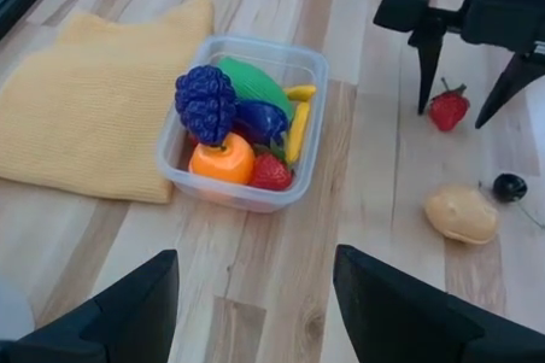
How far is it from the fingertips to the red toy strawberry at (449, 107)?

35.2 centimeters

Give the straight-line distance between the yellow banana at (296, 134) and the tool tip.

24.2 centimeters

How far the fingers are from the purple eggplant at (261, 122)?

22.8 centimeters

